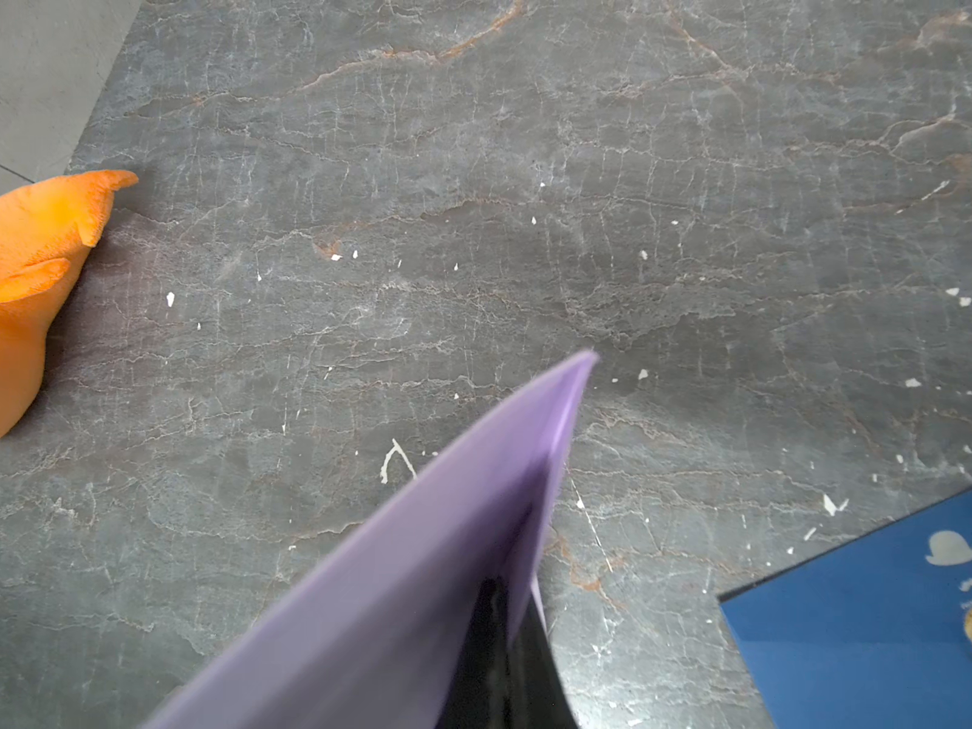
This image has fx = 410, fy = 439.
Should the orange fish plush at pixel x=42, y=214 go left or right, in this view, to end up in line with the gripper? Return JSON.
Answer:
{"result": "right"}
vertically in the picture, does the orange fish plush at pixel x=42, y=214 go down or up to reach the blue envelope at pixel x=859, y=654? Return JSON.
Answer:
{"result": "down"}
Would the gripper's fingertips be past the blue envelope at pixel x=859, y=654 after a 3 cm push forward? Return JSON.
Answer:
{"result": false}
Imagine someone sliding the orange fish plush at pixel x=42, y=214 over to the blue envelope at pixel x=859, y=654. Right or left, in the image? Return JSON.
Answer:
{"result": "right"}
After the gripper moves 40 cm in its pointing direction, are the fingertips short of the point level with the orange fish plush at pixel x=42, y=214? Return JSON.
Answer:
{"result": false}
